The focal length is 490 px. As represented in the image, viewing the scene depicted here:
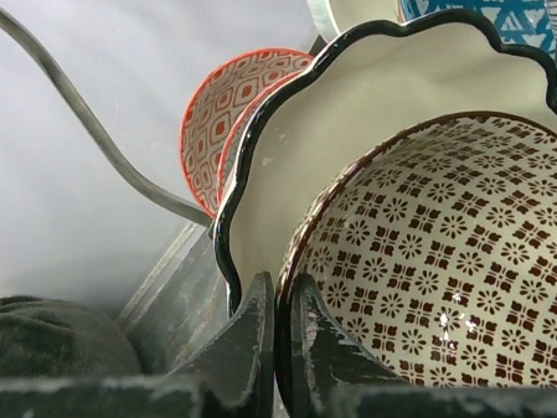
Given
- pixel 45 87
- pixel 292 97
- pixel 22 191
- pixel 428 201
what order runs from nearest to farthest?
1. pixel 292 97
2. pixel 428 201
3. pixel 45 87
4. pixel 22 191

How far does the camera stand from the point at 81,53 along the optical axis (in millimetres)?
432

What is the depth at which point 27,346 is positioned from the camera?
403 millimetres

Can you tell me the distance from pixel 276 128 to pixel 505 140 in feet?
0.235

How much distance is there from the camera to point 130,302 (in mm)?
613

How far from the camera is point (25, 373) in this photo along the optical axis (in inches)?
15.11

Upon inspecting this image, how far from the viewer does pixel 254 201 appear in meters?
0.148

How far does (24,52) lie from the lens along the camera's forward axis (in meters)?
0.425

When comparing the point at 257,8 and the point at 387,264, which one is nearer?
the point at 387,264

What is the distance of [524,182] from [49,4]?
15.81 inches

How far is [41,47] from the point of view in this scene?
42.1 cm

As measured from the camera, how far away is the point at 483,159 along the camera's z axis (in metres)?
0.157

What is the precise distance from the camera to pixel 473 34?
0.491 ft

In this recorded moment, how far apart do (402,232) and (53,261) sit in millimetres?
480

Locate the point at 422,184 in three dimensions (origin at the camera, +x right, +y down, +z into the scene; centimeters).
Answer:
(5.0, -0.9, 16.5)

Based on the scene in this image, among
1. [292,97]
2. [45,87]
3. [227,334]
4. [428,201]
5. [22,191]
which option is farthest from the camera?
[22,191]

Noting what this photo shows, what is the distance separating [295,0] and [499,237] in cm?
35.1

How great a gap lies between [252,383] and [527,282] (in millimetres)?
134

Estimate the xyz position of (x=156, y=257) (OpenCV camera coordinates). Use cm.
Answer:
(-14.5, 5.8, 58.4)

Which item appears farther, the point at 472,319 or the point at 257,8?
the point at 257,8

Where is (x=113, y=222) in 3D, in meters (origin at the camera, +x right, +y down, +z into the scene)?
(-0.182, 0.015, 0.541)

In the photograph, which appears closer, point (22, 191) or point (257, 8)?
point (257, 8)
